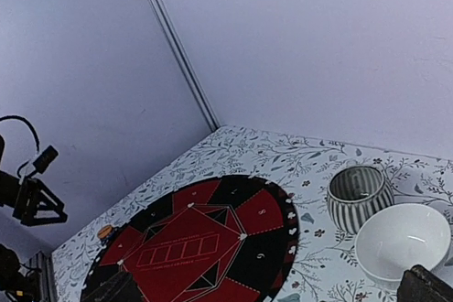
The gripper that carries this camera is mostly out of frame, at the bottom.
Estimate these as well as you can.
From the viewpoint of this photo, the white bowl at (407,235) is 35.9 cm away.
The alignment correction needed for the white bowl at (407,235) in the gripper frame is 18.2 cm right and 18.7 cm down.
